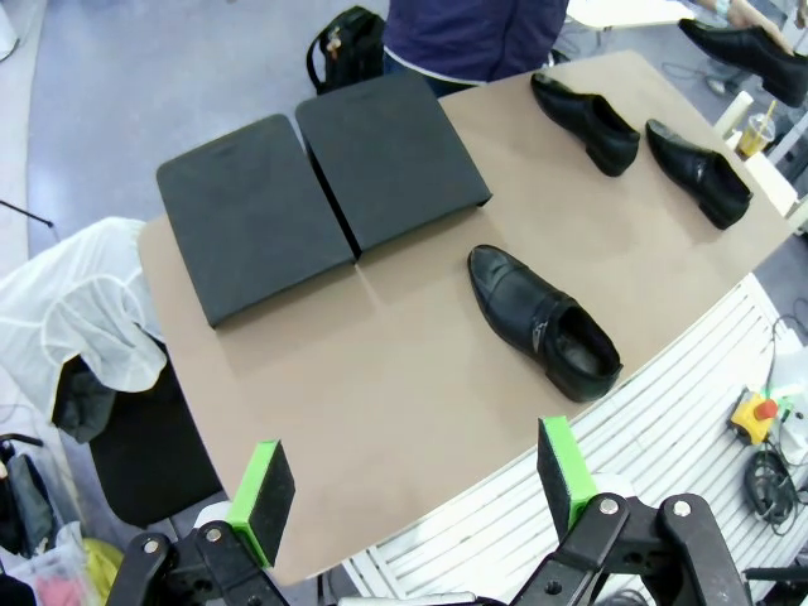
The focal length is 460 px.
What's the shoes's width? 10.0 cm
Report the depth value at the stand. 63.5 cm
